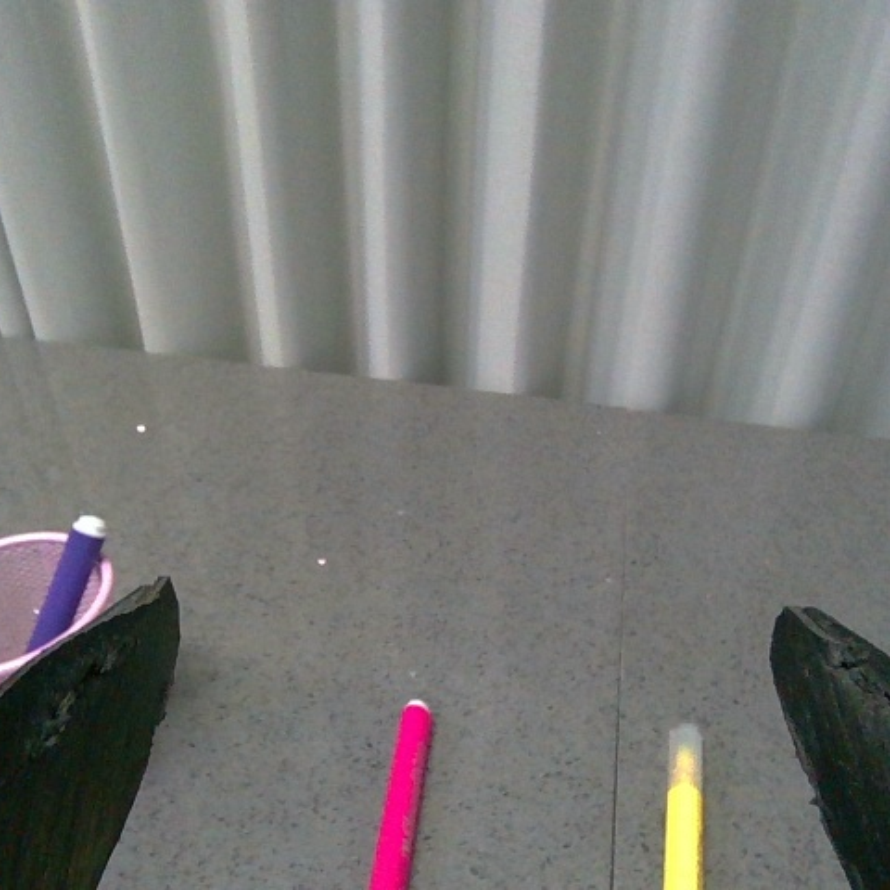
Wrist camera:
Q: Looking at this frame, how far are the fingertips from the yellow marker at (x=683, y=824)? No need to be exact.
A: 11 inches
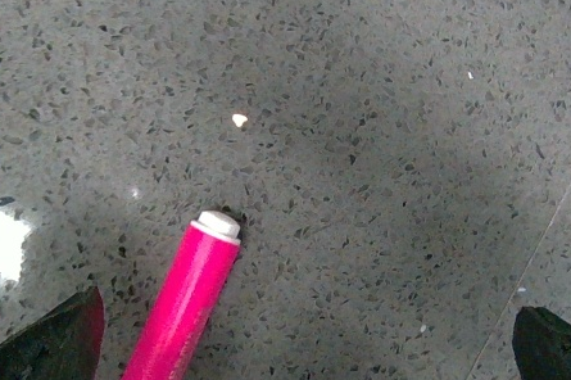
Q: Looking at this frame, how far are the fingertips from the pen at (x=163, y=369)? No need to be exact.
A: 2 inches
